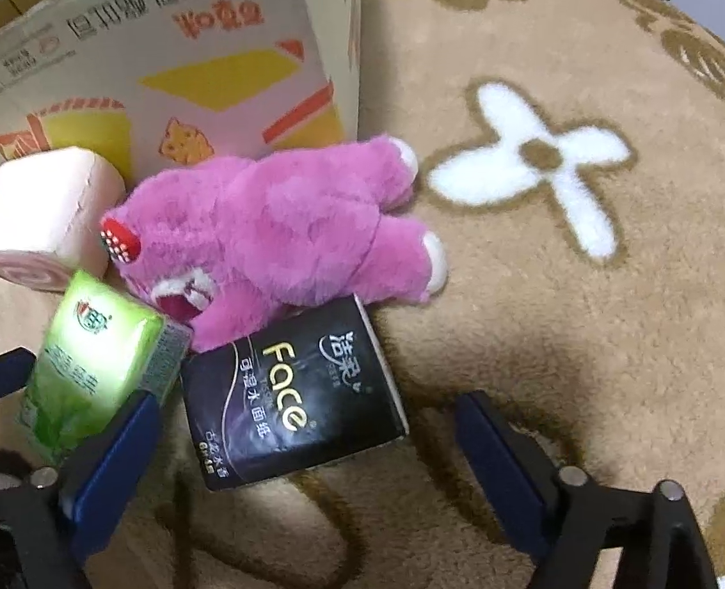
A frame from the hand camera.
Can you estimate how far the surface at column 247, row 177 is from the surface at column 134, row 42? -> Straight line: 57 mm.
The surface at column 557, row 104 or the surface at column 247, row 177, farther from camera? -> It would be the surface at column 557, row 104.
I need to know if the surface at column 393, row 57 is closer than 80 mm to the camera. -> no
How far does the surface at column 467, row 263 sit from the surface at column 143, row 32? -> Roughly 131 mm.
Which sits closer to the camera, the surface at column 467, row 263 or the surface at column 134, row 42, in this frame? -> The surface at column 134, row 42 is nearer the lens.
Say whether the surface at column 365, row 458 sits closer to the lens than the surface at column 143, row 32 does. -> no
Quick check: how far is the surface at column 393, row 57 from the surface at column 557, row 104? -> Approximately 86 mm.
